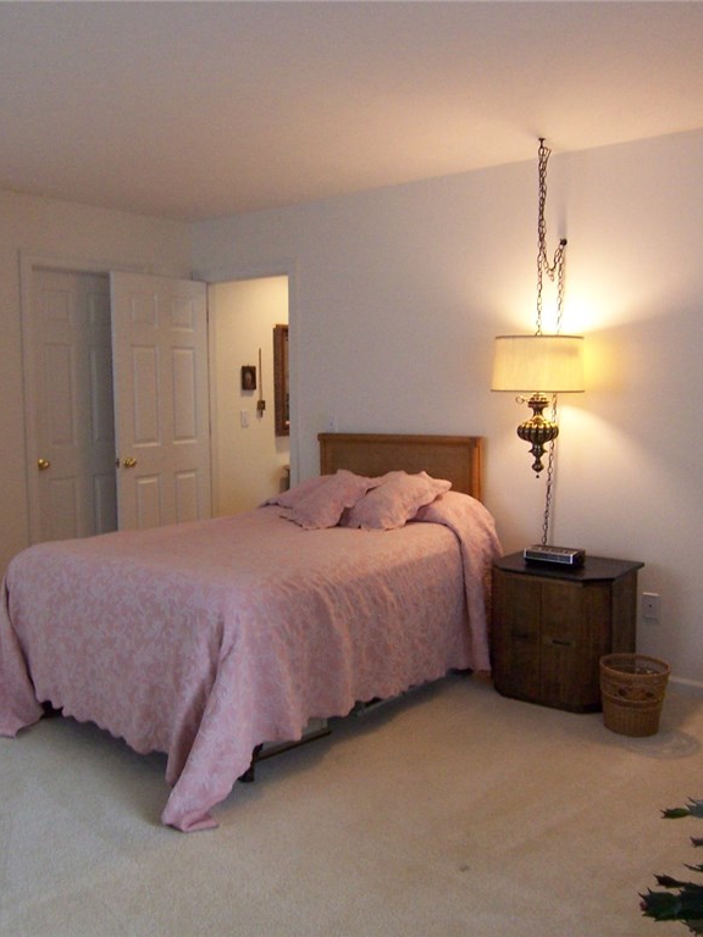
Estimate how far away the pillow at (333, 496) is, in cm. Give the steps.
Endpoints: (287, 519), (375, 480)
Actual span ≈ 50.2 cm
Span in pixels = √((375 - 287)² + (519 - 480)²) = 96 px
Focal length ≈ 830 px
Depth = focal length · actual span / span in pixels = 830 · 50.2 / 96 = 434.0 cm
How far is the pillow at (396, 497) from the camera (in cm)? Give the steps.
Endpoints: (341, 524), (450, 484)
Actual span ≈ 58.0 cm
Span in pixels = √((450 - 341)² + (524 - 484)²) = 116 px
Depth = focal length · actual span / span in pixels = 830 · 58.0 / 116 = 415.0 cm
